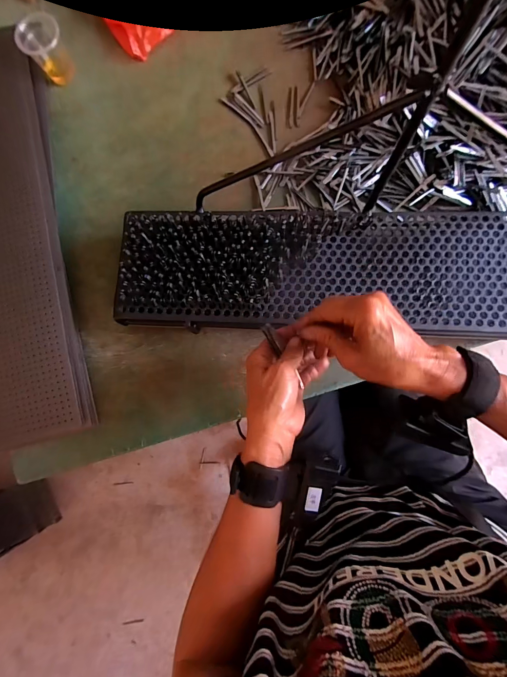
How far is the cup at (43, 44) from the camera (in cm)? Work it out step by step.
Edge pixels: (17, 23), (71, 78)
Actual size ≈ 12.3 cm
Size in the image = √((71 - 17)² + (78 - 23)²) = 77 px
Focal length ≈ 320 px
Distance = focal length · actual size / size in the image = 320 · 12.3 / 77 = 51.1 cm
